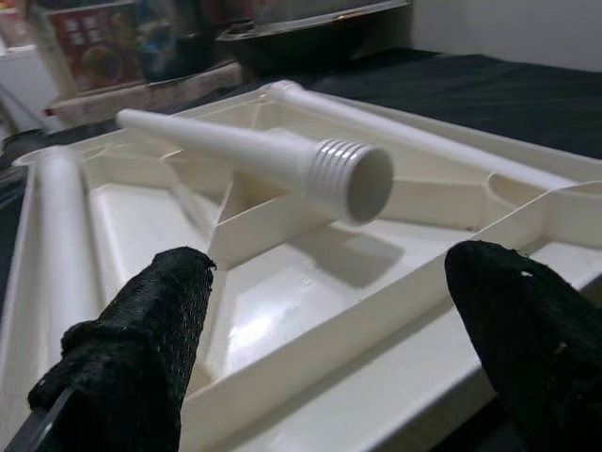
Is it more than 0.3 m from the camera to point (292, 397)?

No.

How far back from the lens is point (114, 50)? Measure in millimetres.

Roughly 967 mm.

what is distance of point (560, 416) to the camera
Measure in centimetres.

Roughly 6.2 cm.

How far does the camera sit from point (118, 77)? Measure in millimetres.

Roughly 987 mm.

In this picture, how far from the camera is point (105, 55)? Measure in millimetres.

Roughly 967 mm.

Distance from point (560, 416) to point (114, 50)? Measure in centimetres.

Roughly 114.8 cm.

